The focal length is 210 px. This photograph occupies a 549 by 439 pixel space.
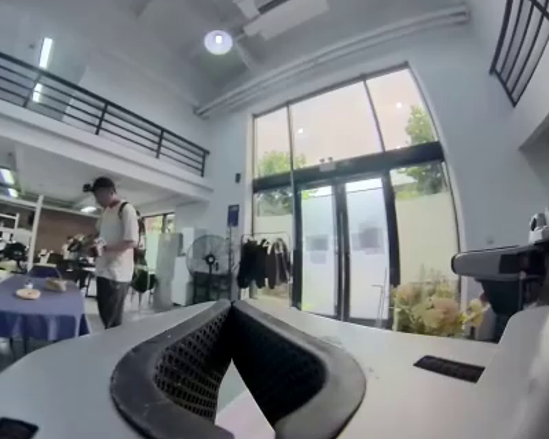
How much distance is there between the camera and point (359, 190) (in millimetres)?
3441

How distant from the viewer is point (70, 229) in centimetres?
455.6

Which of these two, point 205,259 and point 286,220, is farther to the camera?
point 286,220

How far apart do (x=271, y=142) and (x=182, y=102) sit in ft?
7.820

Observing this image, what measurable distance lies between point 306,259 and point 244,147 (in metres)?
2.630

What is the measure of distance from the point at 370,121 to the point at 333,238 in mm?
2167

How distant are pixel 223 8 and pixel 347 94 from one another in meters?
3.081

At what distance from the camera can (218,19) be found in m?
3.149

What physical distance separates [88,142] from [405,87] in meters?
5.399

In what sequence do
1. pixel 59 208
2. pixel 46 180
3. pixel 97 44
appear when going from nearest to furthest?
1. pixel 97 44
2. pixel 46 180
3. pixel 59 208

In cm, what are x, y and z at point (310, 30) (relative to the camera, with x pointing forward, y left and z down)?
(344.9, -95.5, -388.5)

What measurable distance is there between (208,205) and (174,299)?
2.201 m

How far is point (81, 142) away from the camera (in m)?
2.064

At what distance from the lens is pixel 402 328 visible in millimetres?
2176

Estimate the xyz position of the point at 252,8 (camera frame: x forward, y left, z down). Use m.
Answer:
(2.570, 0.178, -3.599)

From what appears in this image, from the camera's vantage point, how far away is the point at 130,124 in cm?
305.4

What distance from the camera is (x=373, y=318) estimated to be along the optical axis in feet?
9.924

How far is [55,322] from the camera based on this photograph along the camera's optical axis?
673 mm

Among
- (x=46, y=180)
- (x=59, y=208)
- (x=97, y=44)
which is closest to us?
(x=97, y=44)

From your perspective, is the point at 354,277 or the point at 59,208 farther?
the point at 59,208

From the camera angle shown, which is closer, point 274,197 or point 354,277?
point 354,277

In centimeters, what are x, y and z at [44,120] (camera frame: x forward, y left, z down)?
(152.7, 299.0, -129.1)

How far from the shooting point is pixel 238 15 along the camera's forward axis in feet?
10.223
